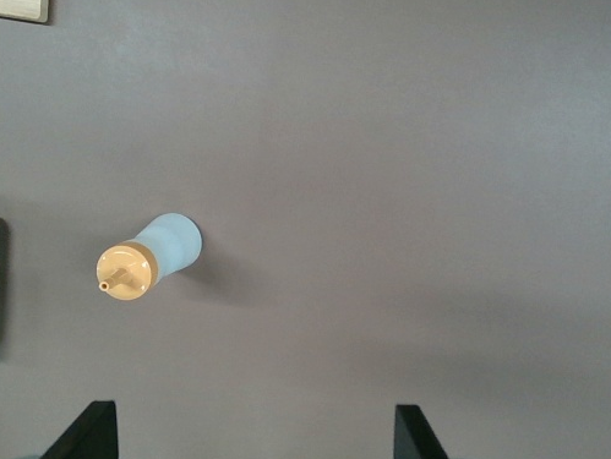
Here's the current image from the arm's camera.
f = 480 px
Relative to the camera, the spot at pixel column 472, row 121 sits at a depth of 21.7 in.
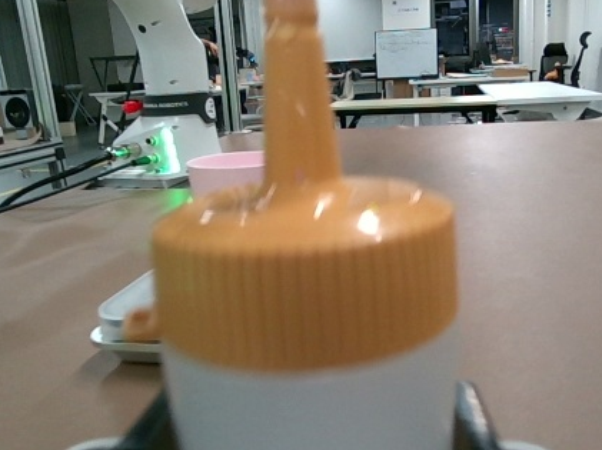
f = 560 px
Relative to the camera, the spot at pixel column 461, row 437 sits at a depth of 5.0 in.
